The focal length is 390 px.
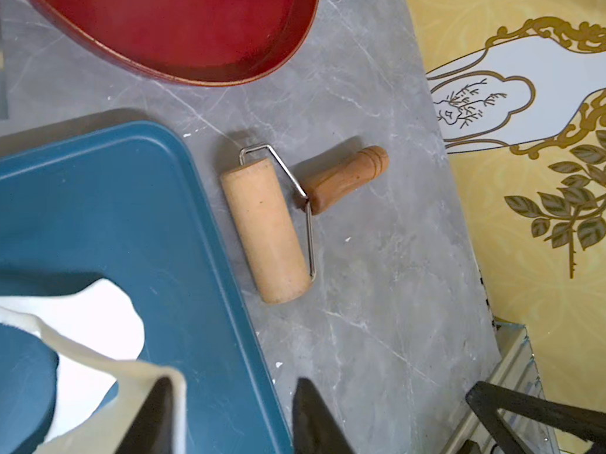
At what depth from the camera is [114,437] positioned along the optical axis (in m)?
0.133

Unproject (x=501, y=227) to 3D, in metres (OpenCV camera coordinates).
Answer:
(0.274, -0.005, 0.631)

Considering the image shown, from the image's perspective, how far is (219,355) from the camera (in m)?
0.274

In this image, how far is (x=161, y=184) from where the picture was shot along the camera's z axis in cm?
24.8

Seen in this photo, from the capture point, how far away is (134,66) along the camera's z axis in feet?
0.704

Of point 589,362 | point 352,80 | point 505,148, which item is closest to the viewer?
point 352,80

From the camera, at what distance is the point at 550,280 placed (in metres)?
0.618

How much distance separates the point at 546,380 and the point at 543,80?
40.4 centimetres

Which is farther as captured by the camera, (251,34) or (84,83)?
(251,34)

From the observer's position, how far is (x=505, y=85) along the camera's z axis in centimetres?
55.9

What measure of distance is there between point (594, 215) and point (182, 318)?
0.530 metres

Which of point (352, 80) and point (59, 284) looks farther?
point (352, 80)

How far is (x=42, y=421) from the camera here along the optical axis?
0.633 feet

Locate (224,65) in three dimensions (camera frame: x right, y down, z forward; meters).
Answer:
(-0.063, -0.120, 0.292)

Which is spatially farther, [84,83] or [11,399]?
[84,83]

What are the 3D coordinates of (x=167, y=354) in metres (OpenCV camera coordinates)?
(-0.087, 0.075, 0.246)

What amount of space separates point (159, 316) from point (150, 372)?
0.443ft

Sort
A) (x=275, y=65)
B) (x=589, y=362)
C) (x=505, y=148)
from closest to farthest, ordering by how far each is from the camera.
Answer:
1. (x=275, y=65)
2. (x=505, y=148)
3. (x=589, y=362)

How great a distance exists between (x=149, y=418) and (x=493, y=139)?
608 millimetres

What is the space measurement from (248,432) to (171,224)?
0.148 metres

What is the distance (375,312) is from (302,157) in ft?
0.533

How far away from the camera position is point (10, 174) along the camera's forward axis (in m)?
0.183

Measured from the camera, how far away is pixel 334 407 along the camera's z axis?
0.362 metres
